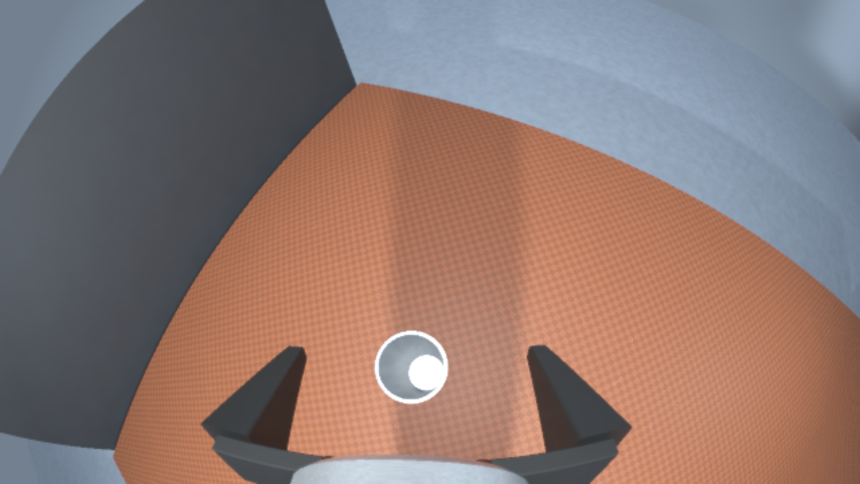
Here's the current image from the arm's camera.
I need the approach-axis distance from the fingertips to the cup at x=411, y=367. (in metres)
The cup at x=411, y=367 is 0.191 m ahead.
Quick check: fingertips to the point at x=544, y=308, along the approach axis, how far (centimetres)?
Roughly 23.4 cm.
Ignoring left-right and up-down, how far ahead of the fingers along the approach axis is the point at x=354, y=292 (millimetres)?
289 mm from the fingertips.
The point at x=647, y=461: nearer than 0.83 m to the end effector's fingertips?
yes
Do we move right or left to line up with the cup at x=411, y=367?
The answer is left.
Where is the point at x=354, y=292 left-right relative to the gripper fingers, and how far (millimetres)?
Maybe 103 mm to the left.
